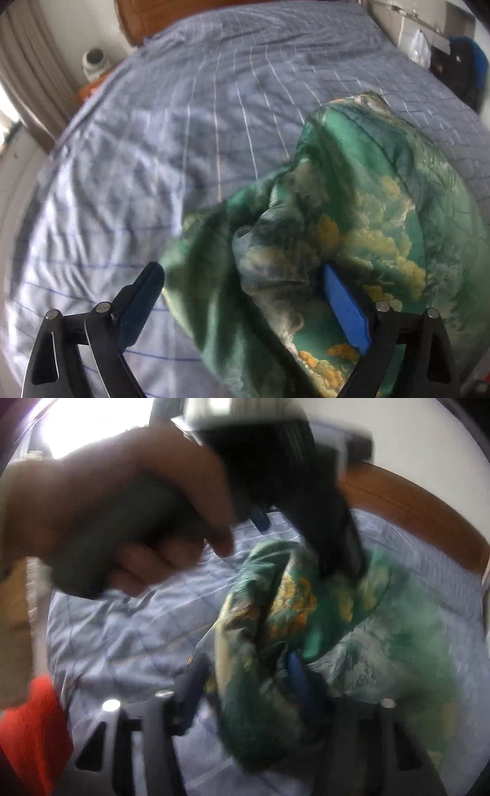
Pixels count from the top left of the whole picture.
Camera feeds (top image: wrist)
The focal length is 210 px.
the bed at (x=174, y=120) camera depth ... 0.35 m
lens-to-spot at (x=233, y=164) distance ... 0.27 m
camera-to-spot at (x=195, y=118) distance ... 0.34 m
camera range gap the spot at (x=95, y=64) over the spot at (x=281, y=40) ... 0.43 m
the spot at (x=264, y=47) vs the spot at (x=174, y=111) farther ... the spot at (x=264, y=47)
